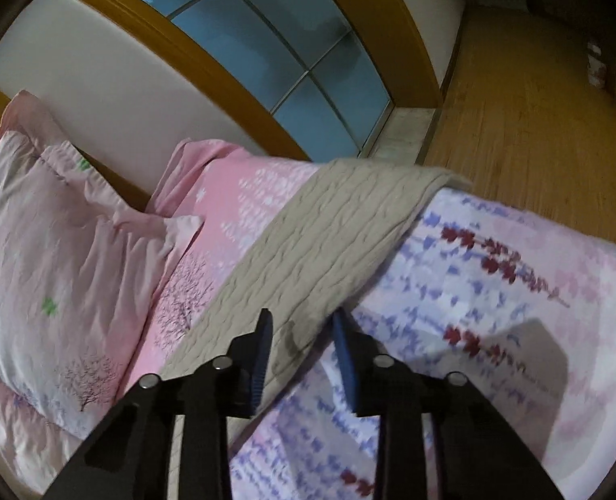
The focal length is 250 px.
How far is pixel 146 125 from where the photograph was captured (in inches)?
11.11

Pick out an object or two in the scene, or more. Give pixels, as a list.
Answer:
- glass-panelled door (283, 72)
- wooden floor (525, 113)

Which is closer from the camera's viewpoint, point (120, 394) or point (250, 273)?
point (250, 273)

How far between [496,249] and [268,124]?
17.56 inches

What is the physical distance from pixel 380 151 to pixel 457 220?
1.165 metres

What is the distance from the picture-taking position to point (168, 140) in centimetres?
31.6

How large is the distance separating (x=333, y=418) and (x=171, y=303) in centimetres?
19.9

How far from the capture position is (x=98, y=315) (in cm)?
18.5

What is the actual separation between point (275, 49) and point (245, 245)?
32.32 inches

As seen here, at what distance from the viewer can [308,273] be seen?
5.56 inches

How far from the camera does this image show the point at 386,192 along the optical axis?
0.450ft

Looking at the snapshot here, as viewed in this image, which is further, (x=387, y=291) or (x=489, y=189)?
(x=489, y=189)

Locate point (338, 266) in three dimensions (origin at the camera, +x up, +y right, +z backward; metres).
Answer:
(-0.009, 0.017, -0.133)

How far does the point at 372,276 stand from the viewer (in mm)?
126

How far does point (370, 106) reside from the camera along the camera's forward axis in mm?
1077

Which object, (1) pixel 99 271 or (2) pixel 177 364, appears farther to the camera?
(1) pixel 99 271

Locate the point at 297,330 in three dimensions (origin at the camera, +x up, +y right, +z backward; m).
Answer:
(-0.044, -0.006, -0.132)

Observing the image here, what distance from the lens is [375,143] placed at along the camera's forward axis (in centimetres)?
117.5
